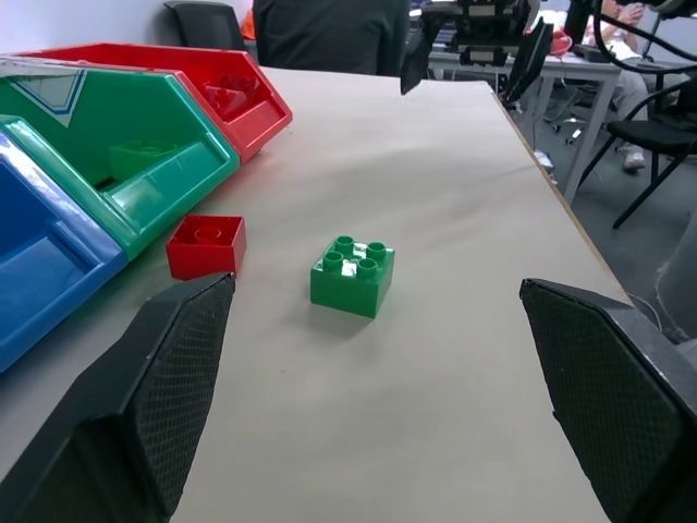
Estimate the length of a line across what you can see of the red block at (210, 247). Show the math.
True size ≈ 3.9 cm
Edges: (167, 247), (245, 247)
Size in pixels = 245 − 167 = 78 px
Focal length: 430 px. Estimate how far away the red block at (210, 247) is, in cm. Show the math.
Distance from the camera = focal length × true size / size in pixels = 430 × 3.9 / 78 = 21.5 cm
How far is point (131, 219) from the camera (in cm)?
19.0
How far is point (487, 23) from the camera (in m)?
0.317
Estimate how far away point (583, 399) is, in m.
0.076
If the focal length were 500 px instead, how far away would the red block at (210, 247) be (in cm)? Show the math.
Distance from the camera = focal length × true size / size in pixels = 500 × 3.9 / 78 = 25.0 cm
